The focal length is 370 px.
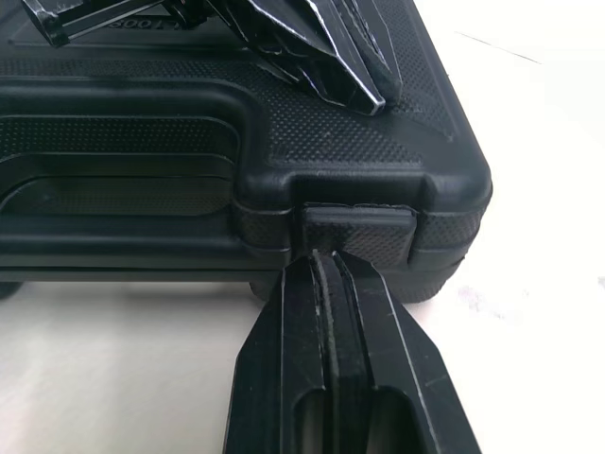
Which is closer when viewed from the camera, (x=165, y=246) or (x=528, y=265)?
(x=165, y=246)

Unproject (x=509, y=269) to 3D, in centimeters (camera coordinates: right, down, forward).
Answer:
(7.4, 1.5, 13.2)

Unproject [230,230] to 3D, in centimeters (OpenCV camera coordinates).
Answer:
(-1.9, 0.1, 9.7)

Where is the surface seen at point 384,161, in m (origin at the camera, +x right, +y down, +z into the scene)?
(0.020, -0.016, 0.089)

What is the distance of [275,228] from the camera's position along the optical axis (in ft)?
0.299

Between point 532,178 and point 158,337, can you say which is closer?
point 158,337

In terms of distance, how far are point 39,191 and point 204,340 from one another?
75 mm

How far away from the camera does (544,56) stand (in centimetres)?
23.6

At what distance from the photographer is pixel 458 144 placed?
9.3cm

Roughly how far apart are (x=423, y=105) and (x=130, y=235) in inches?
3.37

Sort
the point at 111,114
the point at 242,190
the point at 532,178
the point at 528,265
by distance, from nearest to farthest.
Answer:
the point at 242,190 → the point at 111,114 → the point at 528,265 → the point at 532,178

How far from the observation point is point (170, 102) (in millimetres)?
106

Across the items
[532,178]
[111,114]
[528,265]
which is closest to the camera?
[111,114]

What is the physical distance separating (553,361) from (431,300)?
0.127 feet

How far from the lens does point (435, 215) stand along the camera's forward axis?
89 millimetres

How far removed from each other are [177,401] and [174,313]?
2.7 centimetres

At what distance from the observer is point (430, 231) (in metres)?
0.092

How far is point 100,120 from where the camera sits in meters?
0.108

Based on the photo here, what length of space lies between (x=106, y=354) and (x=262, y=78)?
0.095m

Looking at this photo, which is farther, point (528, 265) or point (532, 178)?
point (532, 178)

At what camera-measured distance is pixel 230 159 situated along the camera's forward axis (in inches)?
4.57

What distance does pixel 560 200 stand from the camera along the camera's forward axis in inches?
6.00

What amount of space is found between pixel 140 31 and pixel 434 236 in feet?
0.366
